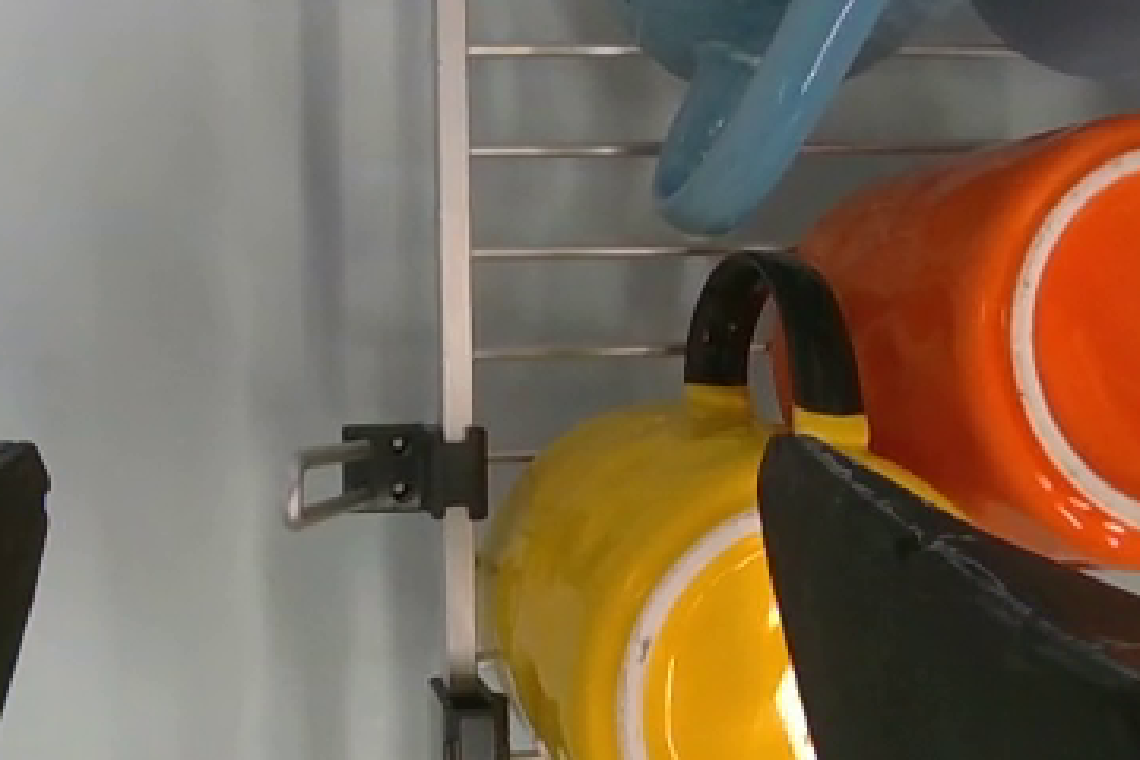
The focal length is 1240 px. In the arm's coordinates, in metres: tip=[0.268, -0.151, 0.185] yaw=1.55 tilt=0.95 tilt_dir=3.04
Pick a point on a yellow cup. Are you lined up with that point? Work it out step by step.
Yellow cup: pixel (669, 663)
Where the gripper would land if lowered vertically: (349, 439)
Gap right in the image ≈ 0.048 m
Gap up in the image ≈ -0.034 m
Image right, in the arm's axes = (cos(yaw), sin(yaw)) = (cos(1.55), sin(1.55)) = (0.021, 1.000)
Image up, in the arm's axes = (-sin(yaw), cos(yaw)) = (-1.000, 0.021)
Move = gap right × image right + gap up × image up = 0.048 × (0.021, 1.000) + (-0.034) × (-1.000, 0.021) = (0.035, 0.047) m
Goal = tip + move = (0.268, -0.151) + (0.035, 0.047) = (0.303, -0.104) m
Distance to move = √(0.035² + 0.047²) = 0.059 m
Lined up (within 0.02 m)? 0.059 ≥ 0.02, so no
